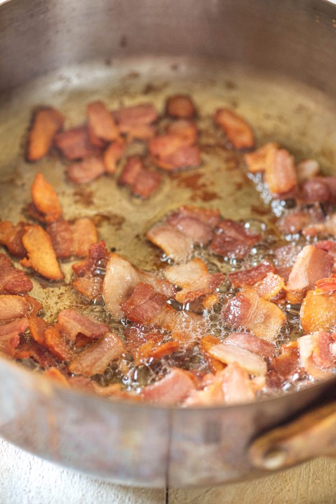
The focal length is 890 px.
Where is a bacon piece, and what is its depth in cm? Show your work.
Pixel: (253, 314)
Opposite edges: (226, 304), (282, 325)
Size in the image = √((282 − 226)² + (325 − 304)²) = 60 px
Actual size ≈ 3.0 cm
Depth = focal length × actual size ÷ size in the image = 890 × 3.0 ÷ 60 = 44.5 cm
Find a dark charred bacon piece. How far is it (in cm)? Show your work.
Pixel: (43, 132)
Opposite edges: (31, 161), (52, 108)
Size in the image = √((52 − 31)² + (161 − 108)²) = 57 px
Actual size ≈ 3.4 cm
Depth = focal length × actual size ÷ size in the image = 890 × 3.4 ÷ 57 = 53.1 cm
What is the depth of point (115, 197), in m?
0.505
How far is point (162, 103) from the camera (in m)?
0.554
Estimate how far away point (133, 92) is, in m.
0.556
